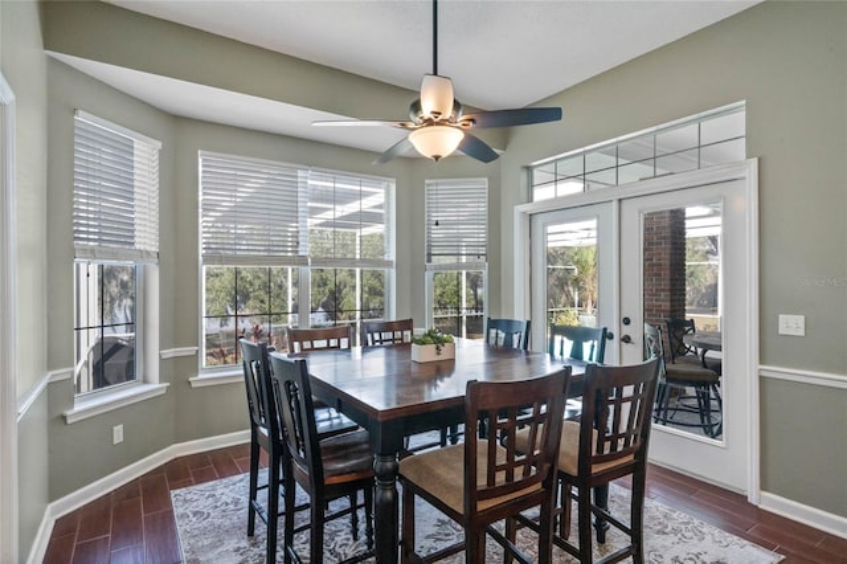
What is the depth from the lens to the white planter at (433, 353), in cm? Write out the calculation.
Edges: (410, 353), (455, 352)
Physical size across the line of sight ≈ 26.6 cm
Apparent size = √((455 − 410)² + (353 − 352)²) = 45 px
Focal length ≈ 440 px
Depth = focal length × physical size ÷ apparent size = 440 × 26.6 ÷ 45 = 260.1 cm
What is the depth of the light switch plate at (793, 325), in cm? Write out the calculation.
Edges: (778, 325), (805, 325)
Physical size across the line of sight ≈ 16.1 cm
Apparent size = 805 − 778 = 27 px
Depth = focal length × physical size ÷ apparent size = 440 × 16.1 ÷ 27 = 262.4 cm
